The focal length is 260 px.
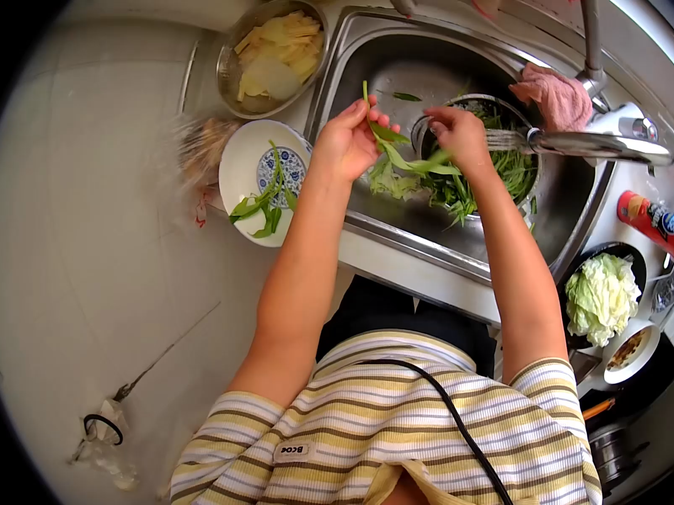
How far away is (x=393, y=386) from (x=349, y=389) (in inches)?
1.78

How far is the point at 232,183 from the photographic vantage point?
491 mm

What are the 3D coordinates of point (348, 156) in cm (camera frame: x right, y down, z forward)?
(1.3, -12.0, 30.8)

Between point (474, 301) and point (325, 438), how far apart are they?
0.428 m

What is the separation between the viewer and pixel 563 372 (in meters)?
0.161

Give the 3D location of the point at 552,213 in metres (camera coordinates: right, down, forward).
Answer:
(0.490, -0.095, 0.437)

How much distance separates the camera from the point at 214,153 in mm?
424

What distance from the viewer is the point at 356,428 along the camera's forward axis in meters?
0.190

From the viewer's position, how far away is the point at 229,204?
505 millimetres

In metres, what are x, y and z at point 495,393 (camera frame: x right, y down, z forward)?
(0.144, 0.133, 0.180)

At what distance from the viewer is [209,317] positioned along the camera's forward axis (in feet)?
3.094

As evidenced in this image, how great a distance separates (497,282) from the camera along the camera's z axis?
288 millimetres

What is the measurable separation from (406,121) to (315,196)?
1.211ft

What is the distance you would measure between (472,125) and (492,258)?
0.181 m

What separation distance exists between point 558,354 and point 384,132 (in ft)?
1.115

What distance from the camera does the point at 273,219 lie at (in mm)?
496

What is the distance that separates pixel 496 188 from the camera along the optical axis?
0.881 feet

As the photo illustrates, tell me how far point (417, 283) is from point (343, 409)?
13.43 inches
